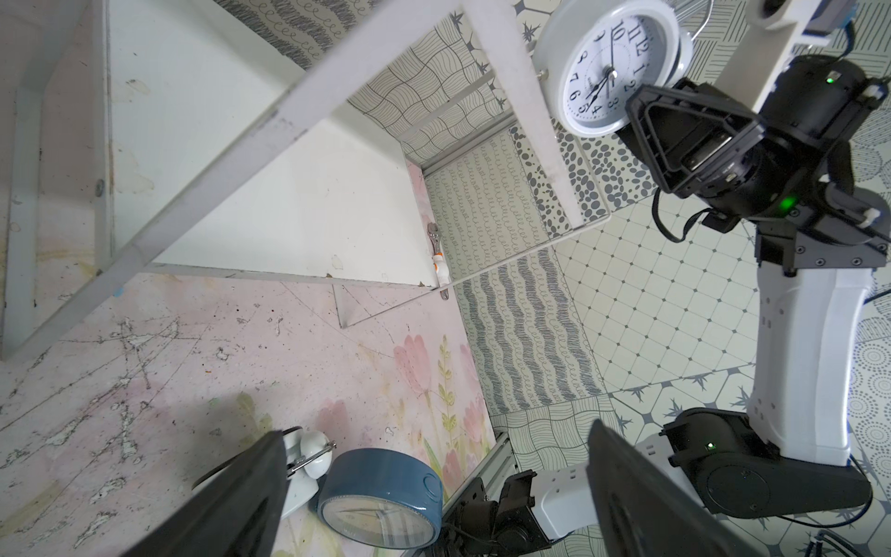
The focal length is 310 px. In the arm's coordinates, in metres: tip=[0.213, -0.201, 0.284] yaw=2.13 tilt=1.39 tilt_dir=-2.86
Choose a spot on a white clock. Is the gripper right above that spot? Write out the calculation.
White clock: at (608, 45)
Where the gripper would land: (100, 526)
Gap right in the picture: about 0.017 m
Gap up in the picture: about 0.209 m
Picture right, in the arm's axes = (cos(yaw), sin(yaw)) = (cos(2.13), sin(2.13)) = (-0.531, 0.848)
Picture up, in the arm's axes = (-sin(yaw), cos(yaw)) = (-0.848, -0.531)
Move = gap right * picture right + gap up * picture up = 0.017 * (-0.531, 0.848) + 0.209 * (-0.848, -0.531) = (-0.186, -0.097) m
New position = tip + move = (0.213, -0.201) + (-0.186, -0.097) = (0.027, -0.298) m
Distance to move = sqrt((-0.186)^2 + (-0.097)^2) = 0.210 m
Lined up (within 0.02 m)? 0.210 >= 0.02, so no
